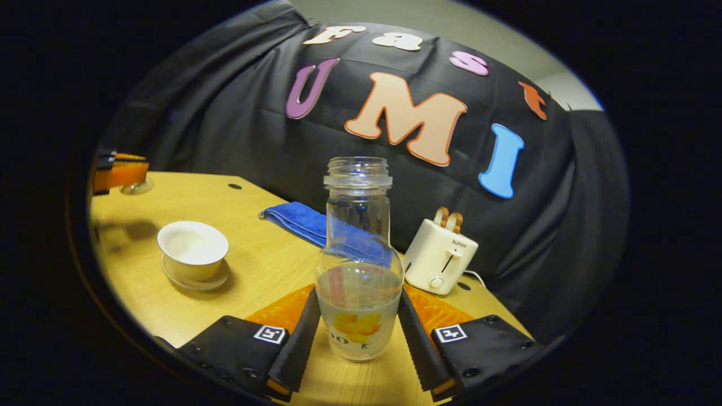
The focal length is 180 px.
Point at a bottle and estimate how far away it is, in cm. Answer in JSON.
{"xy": [359, 237], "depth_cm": 9.4}
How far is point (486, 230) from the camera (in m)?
0.517
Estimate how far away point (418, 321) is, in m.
0.079
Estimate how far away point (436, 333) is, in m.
0.061
